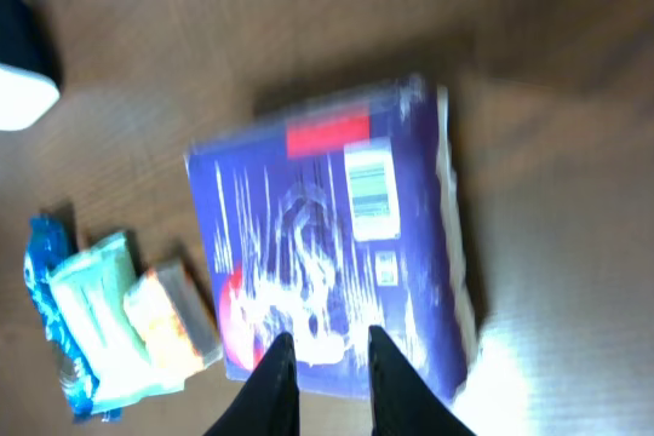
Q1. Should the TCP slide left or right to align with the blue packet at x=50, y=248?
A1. left

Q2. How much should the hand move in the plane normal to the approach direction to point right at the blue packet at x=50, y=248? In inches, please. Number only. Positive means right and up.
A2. [-9.2, -3.7]

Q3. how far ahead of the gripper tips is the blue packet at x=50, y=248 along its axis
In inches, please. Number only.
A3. 8.7

